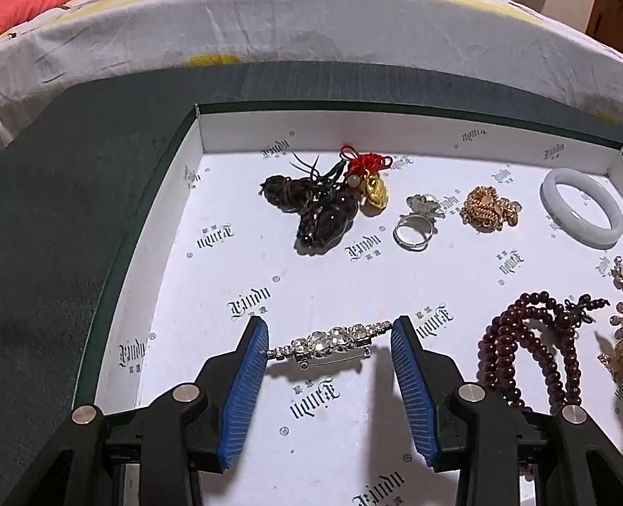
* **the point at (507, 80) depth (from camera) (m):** 0.360
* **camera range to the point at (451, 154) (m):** 0.212
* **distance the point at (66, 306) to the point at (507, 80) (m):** 0.494
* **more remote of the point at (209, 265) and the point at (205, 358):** point at (209, 265)
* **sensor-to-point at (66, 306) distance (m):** 0.139
